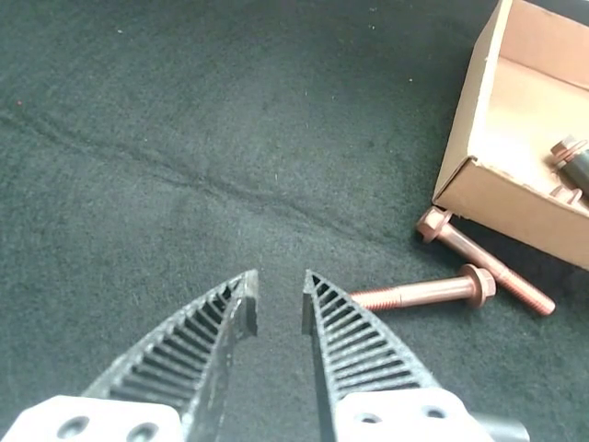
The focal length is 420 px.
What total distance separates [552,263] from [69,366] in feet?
0.715

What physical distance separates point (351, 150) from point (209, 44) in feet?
0.341

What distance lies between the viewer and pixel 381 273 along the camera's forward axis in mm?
189

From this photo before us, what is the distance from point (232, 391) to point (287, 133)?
0.127 metres

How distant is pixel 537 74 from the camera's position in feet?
0.882

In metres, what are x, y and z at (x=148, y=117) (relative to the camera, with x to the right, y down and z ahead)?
(-0.069, -0.049, 0.210)

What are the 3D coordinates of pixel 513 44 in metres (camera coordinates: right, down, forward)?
(0.144, -0.109, 0.268)

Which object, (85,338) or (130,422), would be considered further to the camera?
(85,338)

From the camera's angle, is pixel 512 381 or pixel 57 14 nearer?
pixel 512 381

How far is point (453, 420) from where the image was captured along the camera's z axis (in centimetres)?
7.3

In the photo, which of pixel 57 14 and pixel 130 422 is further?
pixel 57 14

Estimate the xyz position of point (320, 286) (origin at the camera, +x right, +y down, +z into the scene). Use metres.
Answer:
(0.010, 0.020, 0.120)

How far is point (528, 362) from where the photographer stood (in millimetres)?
180

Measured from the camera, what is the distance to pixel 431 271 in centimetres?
19.4

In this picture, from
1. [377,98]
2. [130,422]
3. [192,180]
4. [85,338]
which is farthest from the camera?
[377,98]

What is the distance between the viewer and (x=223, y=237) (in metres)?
0.185

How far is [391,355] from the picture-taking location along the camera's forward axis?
91 millimetres

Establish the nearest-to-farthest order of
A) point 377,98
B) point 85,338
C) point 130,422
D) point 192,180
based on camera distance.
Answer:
point 130,422 → point 85,338 → point 192,180 → point 377,98

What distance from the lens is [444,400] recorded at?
3.03 inches

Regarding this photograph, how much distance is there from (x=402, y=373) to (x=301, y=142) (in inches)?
5.90

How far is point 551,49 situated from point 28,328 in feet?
1.058

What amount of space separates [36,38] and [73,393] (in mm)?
185

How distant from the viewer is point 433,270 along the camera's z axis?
0.194 metres
